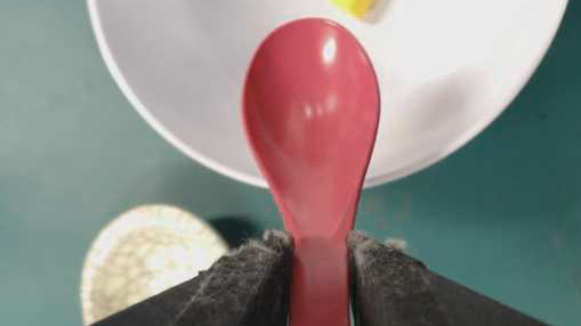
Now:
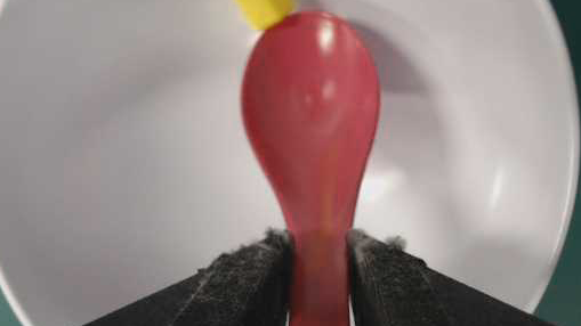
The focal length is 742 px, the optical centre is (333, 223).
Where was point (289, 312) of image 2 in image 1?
on the gripper
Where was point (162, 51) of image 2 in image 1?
out of view
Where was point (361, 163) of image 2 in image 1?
moved
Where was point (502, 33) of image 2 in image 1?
out of view
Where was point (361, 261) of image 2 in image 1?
on the gripper
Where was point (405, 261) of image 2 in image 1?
on the gripper
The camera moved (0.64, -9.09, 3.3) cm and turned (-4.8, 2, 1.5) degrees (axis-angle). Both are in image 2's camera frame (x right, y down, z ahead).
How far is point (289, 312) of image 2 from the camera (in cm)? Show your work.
Same point in image 1: it moves with the camera, so can't triangulate
Estimated depth ≈ 13.7 cm
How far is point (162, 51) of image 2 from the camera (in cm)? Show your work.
Same point in image 1: out of view, so can't triangulate
Estimated depth ≈ 22.2 cm
